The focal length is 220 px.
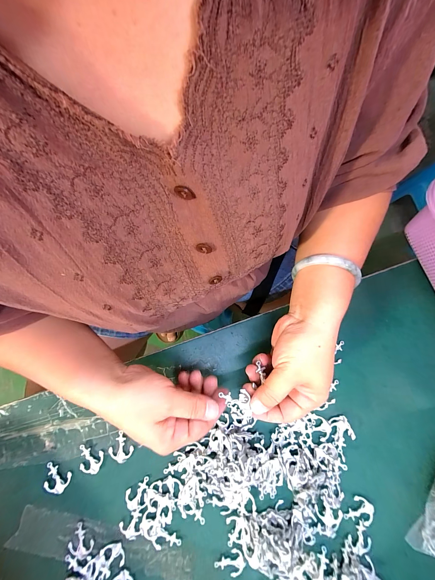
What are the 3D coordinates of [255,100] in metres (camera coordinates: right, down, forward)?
(0.021, -0.107, 0.126)

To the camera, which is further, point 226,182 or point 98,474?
point 98,474

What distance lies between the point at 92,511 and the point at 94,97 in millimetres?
384

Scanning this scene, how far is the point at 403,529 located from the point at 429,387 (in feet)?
0.539

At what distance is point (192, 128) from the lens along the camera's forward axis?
0.128 metres

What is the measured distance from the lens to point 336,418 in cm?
27.3

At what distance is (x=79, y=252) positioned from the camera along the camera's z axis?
0.147 m

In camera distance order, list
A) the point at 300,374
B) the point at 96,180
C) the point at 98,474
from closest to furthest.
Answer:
1. the point at 96,180
2. the point at 300,374
3. the point at 98,474

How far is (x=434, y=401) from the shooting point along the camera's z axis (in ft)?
0.940

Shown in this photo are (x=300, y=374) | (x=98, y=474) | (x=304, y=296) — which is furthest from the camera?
(x=98, y=474)

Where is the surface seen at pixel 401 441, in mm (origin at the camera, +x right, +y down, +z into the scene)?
(226, 186, 275)

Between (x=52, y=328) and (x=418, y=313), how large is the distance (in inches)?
17.61

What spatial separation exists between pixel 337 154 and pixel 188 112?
0.123 metres

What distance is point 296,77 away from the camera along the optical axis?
0.124 metres

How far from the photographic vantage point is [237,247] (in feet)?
0.583

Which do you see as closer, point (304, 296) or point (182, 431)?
point (182, 431)

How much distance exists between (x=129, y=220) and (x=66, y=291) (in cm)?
7.0

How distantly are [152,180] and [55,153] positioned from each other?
0.051 m

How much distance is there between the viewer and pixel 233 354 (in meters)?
0.289

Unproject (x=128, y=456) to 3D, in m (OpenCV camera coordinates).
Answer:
(-0.104, 0.195, 0.262)

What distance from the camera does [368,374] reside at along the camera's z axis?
0.287 m

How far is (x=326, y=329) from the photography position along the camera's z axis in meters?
0.201

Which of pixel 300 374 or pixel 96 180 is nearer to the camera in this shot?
pixel 96 180
